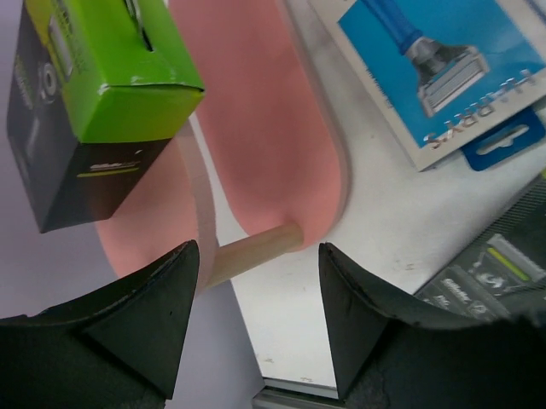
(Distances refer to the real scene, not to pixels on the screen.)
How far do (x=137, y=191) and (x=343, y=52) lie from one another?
208 mm

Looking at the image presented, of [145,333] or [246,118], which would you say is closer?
[145,333]

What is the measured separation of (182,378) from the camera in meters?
0.474

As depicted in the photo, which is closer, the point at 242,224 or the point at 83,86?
the point at 83,86

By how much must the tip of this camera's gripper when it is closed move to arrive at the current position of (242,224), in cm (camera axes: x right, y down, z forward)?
(-3.2, 0.4, 28.4)

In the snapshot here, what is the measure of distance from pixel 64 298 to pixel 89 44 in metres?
0.357

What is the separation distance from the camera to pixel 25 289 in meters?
0.379

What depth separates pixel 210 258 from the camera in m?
0.227

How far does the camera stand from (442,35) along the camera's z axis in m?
0.238

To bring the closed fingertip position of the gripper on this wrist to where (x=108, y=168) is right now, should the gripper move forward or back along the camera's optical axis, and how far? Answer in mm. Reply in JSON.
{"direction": "forward", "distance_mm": 58}

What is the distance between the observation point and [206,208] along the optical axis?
0.213 m

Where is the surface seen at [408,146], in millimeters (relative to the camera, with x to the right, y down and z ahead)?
(110, -49, 269)

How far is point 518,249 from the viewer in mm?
212

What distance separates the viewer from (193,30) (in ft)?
1.405

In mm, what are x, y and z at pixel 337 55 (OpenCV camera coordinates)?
(66, -151, 331)

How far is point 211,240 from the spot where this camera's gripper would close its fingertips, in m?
0.079

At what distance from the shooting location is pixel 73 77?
6.40 inches

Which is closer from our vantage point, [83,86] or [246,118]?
[83,86]

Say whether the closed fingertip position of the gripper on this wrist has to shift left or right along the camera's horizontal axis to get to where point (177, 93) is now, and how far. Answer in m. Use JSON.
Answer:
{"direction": "left", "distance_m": 0.041}

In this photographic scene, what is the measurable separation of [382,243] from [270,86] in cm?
20.2

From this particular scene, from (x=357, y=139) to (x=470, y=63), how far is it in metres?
0.120

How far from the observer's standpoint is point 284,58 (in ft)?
1.116

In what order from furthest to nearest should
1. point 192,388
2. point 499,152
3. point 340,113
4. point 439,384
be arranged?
point 192,388, point 340,113, point 499,152, point 439,384

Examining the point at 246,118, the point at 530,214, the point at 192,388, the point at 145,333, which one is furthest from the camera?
the point at 192,388

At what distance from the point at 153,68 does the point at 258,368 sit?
0.528 meters

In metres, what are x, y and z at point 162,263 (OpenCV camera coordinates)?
(-0.036, 0.018, 0.112)

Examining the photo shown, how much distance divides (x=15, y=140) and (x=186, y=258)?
0.225 metres
